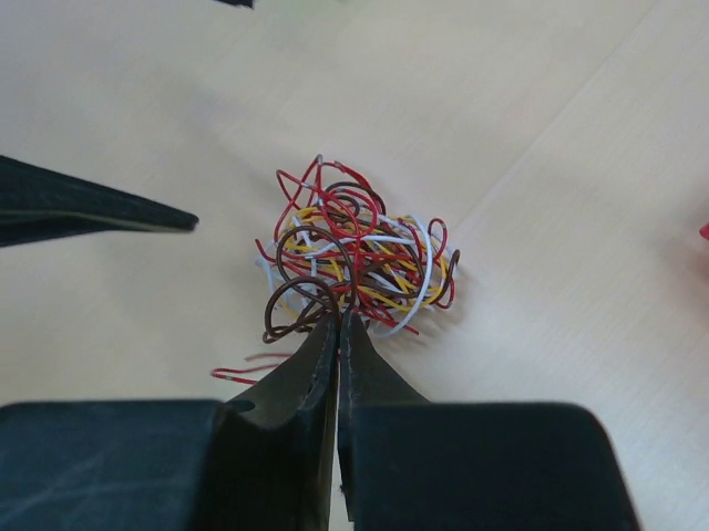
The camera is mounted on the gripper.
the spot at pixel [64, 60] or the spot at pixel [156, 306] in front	the spot at pixel [156, 306]
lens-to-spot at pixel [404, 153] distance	22.9 centimeters
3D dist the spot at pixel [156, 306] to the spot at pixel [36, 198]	14.7 centimeters
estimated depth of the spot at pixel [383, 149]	23.4 centimeters
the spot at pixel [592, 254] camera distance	18.7 centimeters
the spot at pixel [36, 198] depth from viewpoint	10.9 centimeters
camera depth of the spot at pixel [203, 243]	25.1 centimeters
